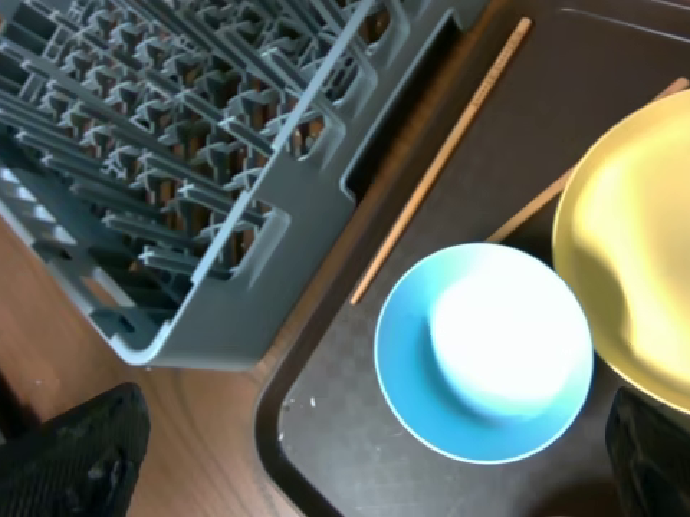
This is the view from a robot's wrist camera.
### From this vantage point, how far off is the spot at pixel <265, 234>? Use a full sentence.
The distance from the camera to the spot at pixel <265, 234> is 31.4 centimetres.

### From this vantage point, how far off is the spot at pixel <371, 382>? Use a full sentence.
The distance from the camera to the spot at pixel <371, 382> is 32.6 centimetres.

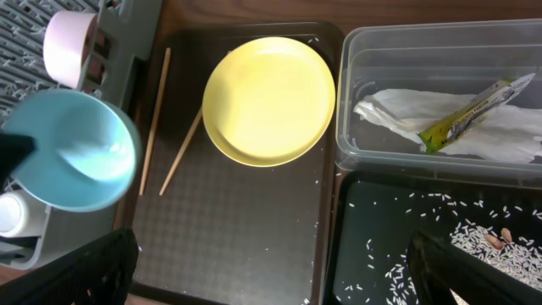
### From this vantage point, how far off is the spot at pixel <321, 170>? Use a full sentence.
The distance from the camera to the spot at pixel <321, 170> is 35.8 centimetres.

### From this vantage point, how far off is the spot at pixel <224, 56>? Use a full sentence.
The distance from the camera to the spot at pixel <224, 56> is 42.6 centimetres.

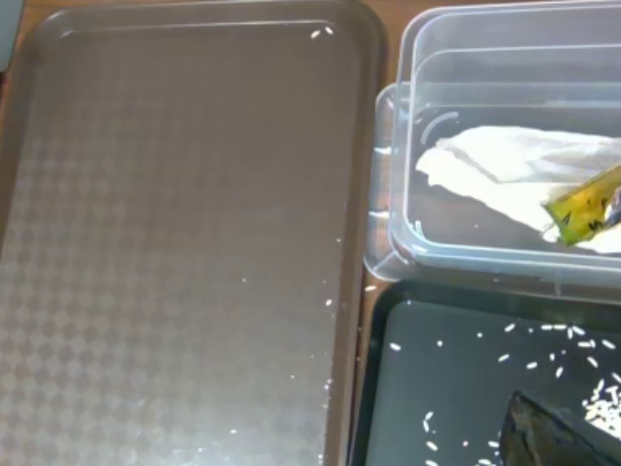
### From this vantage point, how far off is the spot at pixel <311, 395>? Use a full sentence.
The distance from the camera to the spot at pixel <311, 395> is 34.9 centimetres.

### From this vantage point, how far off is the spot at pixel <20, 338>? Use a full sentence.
The distance from the camera to the spot at pixel <20, 338> is 37.7 centimetres.

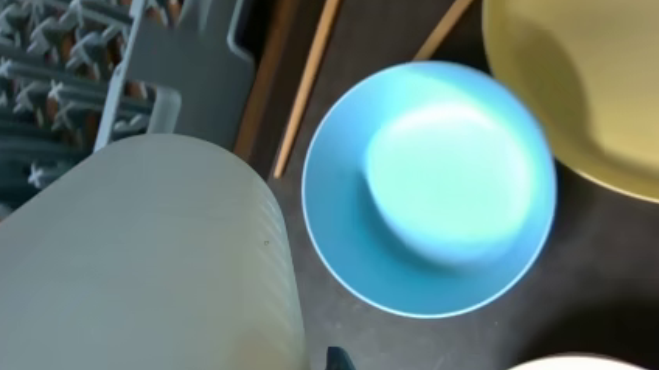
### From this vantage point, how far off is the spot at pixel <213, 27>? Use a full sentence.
The distance from the camera to the spot at pixel <213, 27> is 29.2 centimetres.

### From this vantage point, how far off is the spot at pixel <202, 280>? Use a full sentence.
The distance from the camera to the spot at pixel <202, 280> is 7.4 centimetres.

